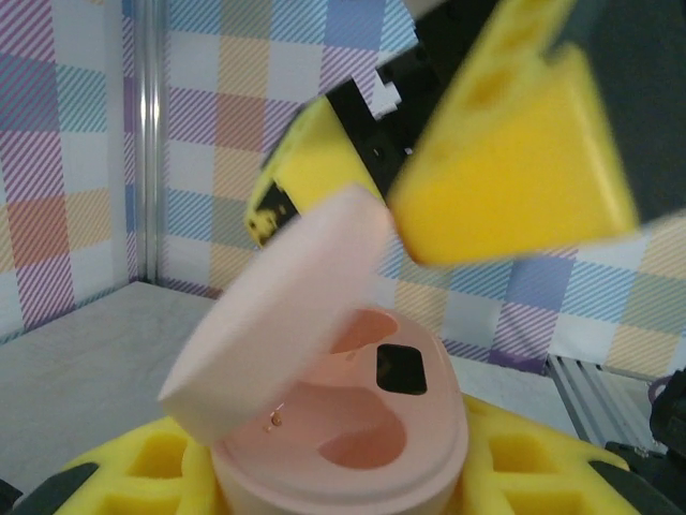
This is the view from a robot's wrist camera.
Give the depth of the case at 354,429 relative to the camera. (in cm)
6.4 cm
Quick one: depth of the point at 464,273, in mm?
690 mm
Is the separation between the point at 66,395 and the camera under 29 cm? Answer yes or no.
no
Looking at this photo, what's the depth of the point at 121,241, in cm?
74.8 cm
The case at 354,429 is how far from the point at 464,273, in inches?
26.0 in
